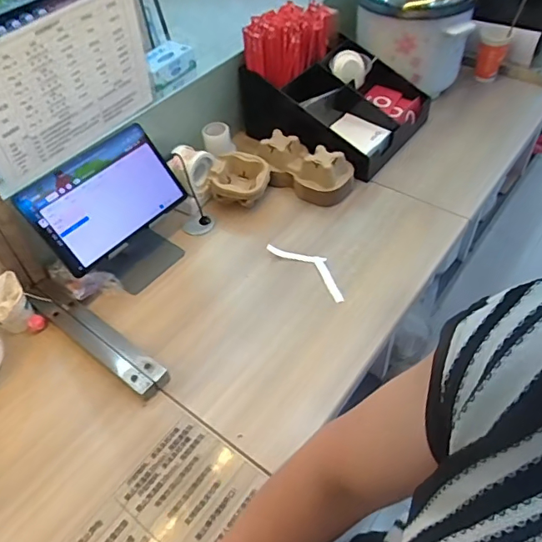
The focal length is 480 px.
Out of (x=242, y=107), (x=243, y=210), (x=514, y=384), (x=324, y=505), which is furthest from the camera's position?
(x=242, y=107)

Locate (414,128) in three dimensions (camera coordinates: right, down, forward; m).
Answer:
(0.321, -0.320, 1.080)

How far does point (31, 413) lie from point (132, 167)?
1.420 ft

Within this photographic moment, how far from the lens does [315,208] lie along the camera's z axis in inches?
37.56

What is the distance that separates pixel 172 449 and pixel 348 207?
1.793ft

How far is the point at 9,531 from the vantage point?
619mm

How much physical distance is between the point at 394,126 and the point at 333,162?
214 millimetres

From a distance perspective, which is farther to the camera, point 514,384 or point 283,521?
point 283,521

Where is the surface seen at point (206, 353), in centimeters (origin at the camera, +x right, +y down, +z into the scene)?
(-10.4, 13.2, 77.1)

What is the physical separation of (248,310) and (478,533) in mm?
589

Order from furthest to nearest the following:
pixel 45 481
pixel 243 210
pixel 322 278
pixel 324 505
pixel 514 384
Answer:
pixel 243 210, pixel 322 278, pixel 45 481, pixel 324 505, pixel 514 384

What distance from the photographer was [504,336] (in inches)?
10.17

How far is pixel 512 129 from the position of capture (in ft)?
3.72

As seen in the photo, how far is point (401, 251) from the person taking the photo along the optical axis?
0.89 metres

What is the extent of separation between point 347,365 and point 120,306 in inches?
15.53

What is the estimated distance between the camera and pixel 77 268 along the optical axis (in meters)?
0.80

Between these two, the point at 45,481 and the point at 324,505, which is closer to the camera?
the point at 324,505

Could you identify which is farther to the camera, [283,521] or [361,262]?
[361,262]

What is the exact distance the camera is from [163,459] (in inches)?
25.97

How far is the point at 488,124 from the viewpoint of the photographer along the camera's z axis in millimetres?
1153

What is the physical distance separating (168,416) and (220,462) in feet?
0.35

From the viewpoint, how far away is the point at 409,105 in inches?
43.58

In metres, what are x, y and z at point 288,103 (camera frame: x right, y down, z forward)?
(0.037, -0.347, 0.998)
